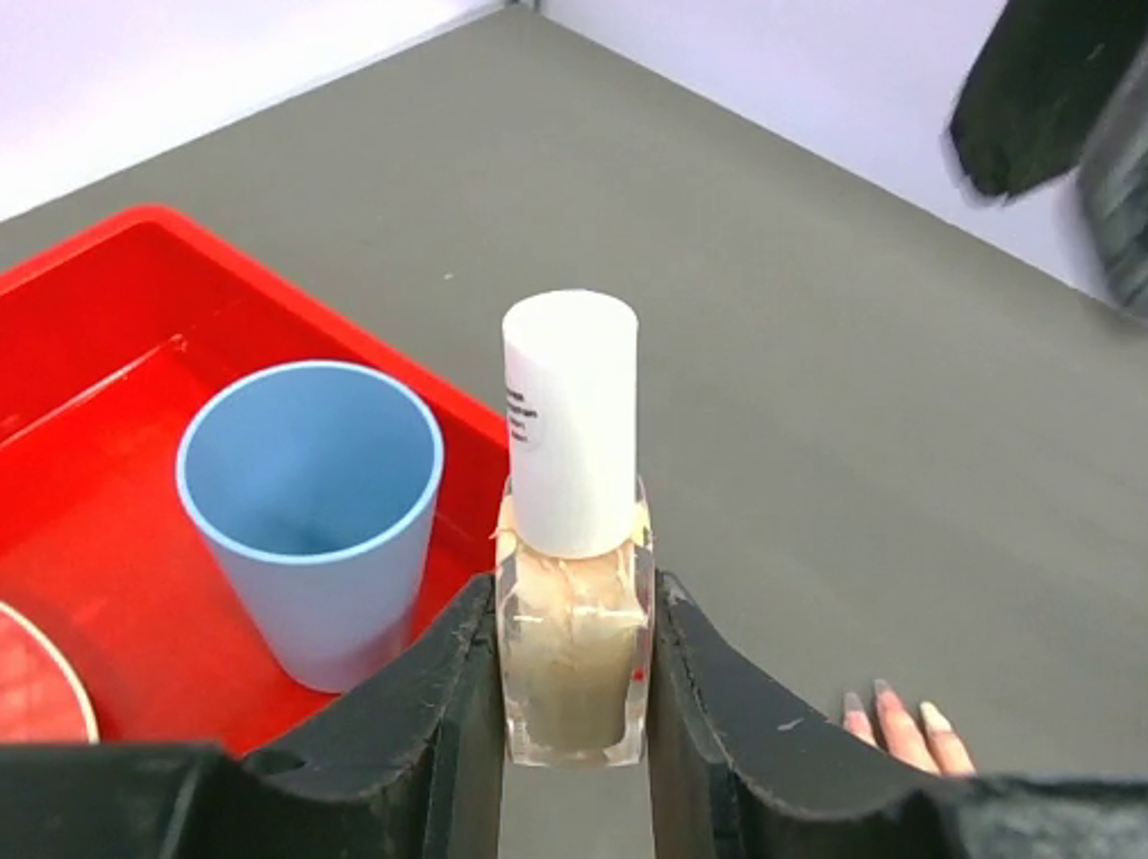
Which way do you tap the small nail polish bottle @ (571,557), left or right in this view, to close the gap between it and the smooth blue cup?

left

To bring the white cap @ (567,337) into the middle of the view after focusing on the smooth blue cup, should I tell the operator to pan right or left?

right

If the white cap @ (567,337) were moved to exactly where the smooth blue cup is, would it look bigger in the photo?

no

